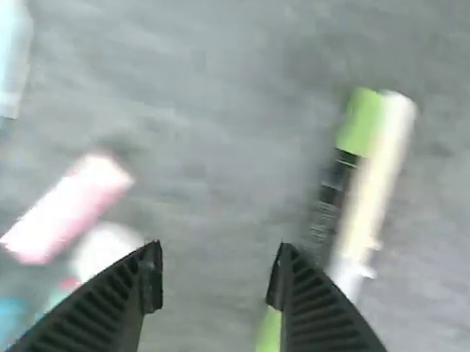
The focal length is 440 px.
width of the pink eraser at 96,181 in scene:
2 cm
